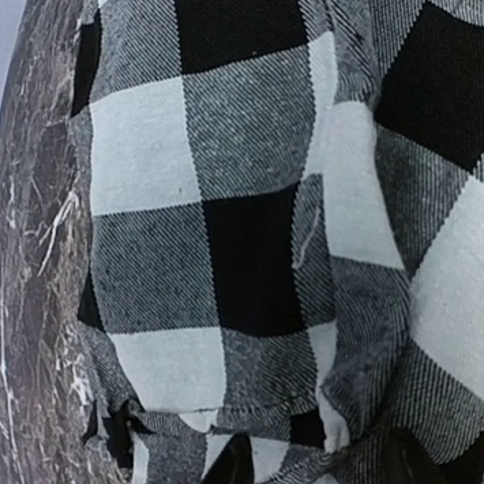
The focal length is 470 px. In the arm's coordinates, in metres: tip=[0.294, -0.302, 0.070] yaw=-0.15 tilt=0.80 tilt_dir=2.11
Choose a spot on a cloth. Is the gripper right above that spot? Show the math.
Cloth: at (301, 57)
Where the gripper would land: (334, 442)
Error right in the picture ≈ -0.005 m
Error up in the picture ≈ 0.091 m
Picture right, in the arm's axes = (cos(yaw), sin(yaw)) = (cos(-0.15), sin(-0.15)) = (0.989, -0.149)
Picture up, in the arm's axes = (-sin(yaw), cos(yaw)) = (0.149, 0.989)
Move = error right × picture right + error up × picture up = -0.005 × (0.989, -0.149) + 0.091 × (0.149, 0.989) = (0.009, 0.091) m
Goal = tip + move = (0.294, -0.302) + (0.009, 0.091) = (0.303, -0.211) m
Distance to move = √(0.009² + 0.091²) = 0.091 m
Lined up (within 0.02 m)? 0.091 ≥ 0.02, so no
